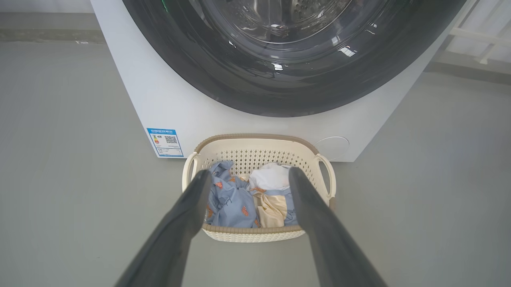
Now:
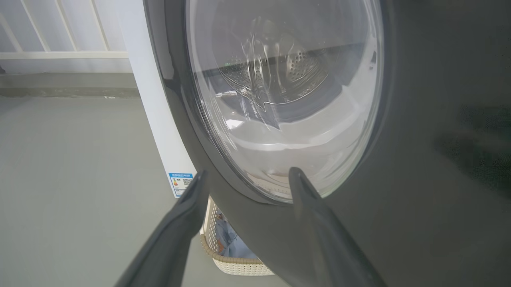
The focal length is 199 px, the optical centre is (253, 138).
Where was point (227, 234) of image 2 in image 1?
[217, 199]
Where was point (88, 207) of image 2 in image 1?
[58, 166]
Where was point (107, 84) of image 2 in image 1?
[77, 25]
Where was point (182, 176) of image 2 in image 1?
[163, 132]
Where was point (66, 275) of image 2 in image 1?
[35, 241]
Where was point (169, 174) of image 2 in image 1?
[148, 130]
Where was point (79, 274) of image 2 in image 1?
[49, 240]
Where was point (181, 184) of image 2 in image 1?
[163, 142]
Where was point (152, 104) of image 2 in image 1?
[115, 34]
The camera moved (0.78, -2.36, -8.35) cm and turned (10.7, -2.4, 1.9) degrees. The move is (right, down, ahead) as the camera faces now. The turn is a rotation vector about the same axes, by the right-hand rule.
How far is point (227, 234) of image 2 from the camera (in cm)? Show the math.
Match in image 1: (217, 199)
Lens distortion: small
Without the rotation = (217, 199) rotated by (-10.7, 2.4, -1.9) degrees = (226, 243)
Parallax in y = 243 − 234 = 9 px, too small to triangulate
Depth ≈ 48.4 cm
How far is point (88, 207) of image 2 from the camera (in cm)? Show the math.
Match in image 1: (58, 166)
Lens distortion: too large to triangulate
Depth ≈ 58.9 cm
